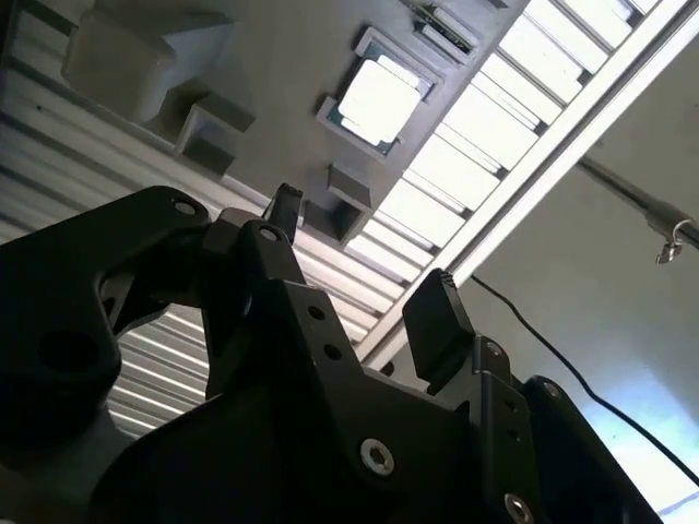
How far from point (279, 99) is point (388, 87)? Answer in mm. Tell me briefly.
Straight line: 72 mm.

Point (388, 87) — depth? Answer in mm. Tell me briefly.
Maybe 267 mm.

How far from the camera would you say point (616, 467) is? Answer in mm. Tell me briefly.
91 mm, roughly.

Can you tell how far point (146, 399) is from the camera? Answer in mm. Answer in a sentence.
That's 442 mm.

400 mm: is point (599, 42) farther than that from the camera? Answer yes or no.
no

